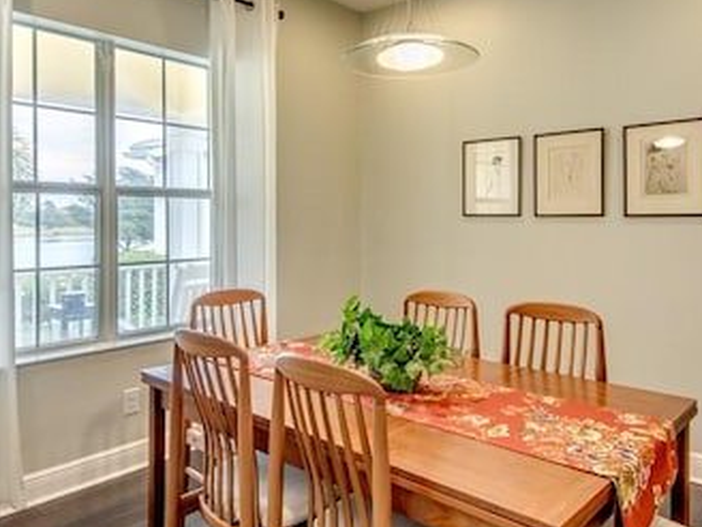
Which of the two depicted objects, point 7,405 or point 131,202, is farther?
point 131,202

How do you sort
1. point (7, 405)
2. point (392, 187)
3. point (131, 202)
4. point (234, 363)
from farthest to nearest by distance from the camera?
point (392, 187) → point (131, 202) → point (7, 405) → point (234, 363)

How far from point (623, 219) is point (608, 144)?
0.42 m

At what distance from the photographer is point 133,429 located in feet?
10.6

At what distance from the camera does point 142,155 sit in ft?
10.6

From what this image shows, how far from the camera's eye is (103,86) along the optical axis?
3020 mm

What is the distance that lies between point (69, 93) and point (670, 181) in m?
3.07

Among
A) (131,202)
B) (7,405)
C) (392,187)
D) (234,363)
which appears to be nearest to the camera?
(234,363)

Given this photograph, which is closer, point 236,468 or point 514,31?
point 236,468

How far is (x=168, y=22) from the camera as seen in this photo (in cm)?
316

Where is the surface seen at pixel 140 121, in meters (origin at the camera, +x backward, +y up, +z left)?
(-3.21, 0.79, 1.15)

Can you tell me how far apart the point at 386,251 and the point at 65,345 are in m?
2.15

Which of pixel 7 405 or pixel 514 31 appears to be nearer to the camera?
pixel 7 405

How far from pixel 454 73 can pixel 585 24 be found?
0.87m

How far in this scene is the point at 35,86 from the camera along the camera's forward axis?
2.79 meters

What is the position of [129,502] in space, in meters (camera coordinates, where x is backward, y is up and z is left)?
(-2.85, -1.09, 1.02)

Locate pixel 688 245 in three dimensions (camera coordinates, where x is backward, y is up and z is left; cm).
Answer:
(-290, 10, -171)

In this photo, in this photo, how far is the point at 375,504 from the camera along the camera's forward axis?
130 centimetres

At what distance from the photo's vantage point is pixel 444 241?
392cm

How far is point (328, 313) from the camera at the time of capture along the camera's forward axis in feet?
13.9

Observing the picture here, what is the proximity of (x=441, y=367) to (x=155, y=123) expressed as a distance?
2.23 meters

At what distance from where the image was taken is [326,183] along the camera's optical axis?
414 cm

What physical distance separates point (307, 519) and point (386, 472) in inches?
20.6
